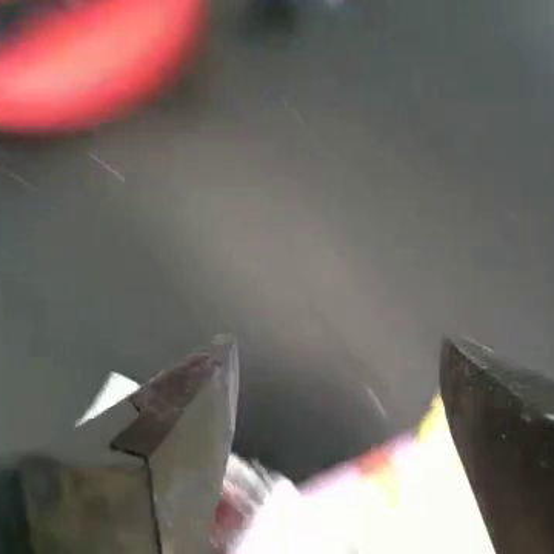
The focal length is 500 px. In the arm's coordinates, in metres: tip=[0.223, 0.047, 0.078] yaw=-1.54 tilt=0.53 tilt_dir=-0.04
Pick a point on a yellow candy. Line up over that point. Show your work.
Yellow candy: pixel (420, 477)
Where the gripper would land: (312, 362)
Error right in the image ≈ 0.042 m
Error up in the image ≈ -0.043 m
Image right, in the arm's axes = (cos(yaw), sin(yaw)) = (cos(-1.54), sin(-1.54)) = (0.031, -1.000)
Image up, in the arm's axes = (-sin(yaw), cos(yaw)) = (1.000, 0.031)
Move = error right * image right + error up * image up = 0.042 * (0.031, -1.000) + (-0.043) * (1.000, 0.031) = (-0.042, -0.043) m
Target = tip + move = (0.223, 0.047) + (-0.042, -0.043) = (0.181, 0.004) m
Distance to move = sqrt((-0.042)^2 + (-0.043)^2) = 0.060 m
Lined up already (within 0.02 m)? 0.060 >= 0.02, so no
